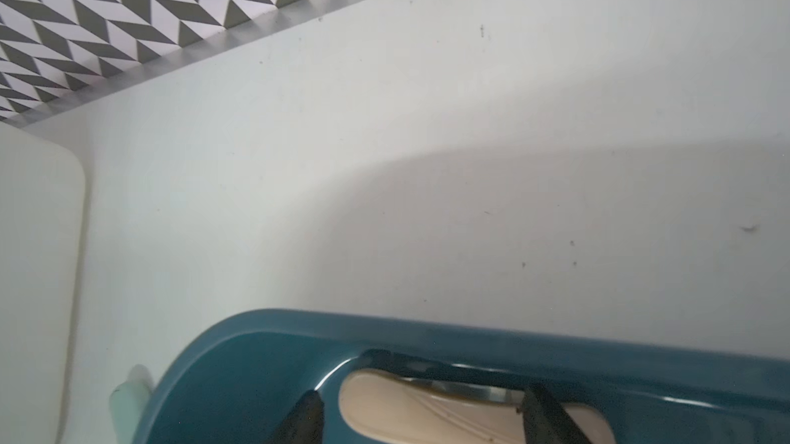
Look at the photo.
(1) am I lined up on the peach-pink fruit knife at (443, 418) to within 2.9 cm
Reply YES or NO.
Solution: YES
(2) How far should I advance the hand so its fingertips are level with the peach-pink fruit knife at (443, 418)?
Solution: The approach depth from the fingertips to the peach-pink fruit knife at (443, 418) is about 0.006 m.
